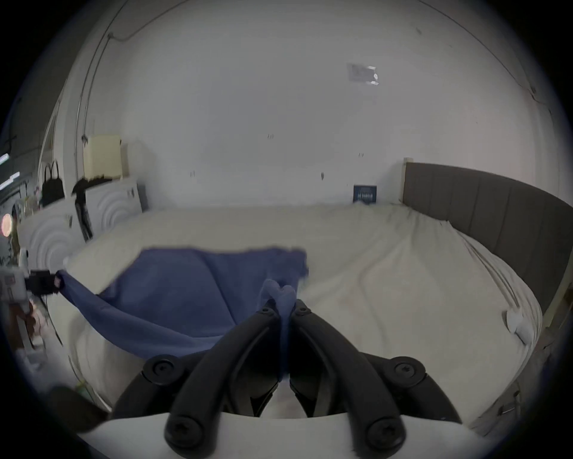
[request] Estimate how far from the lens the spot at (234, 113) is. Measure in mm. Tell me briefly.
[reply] Along the camera's viewing axis, the spot at (234, 113) is 1011 mm out.
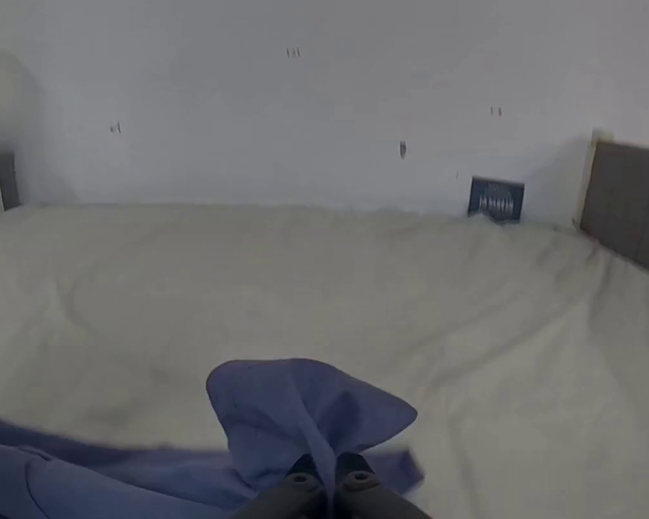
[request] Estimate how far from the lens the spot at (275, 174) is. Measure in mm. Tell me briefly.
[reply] Along the camera's viewing axis, the spot at (275, 174) is 1143 mm out.
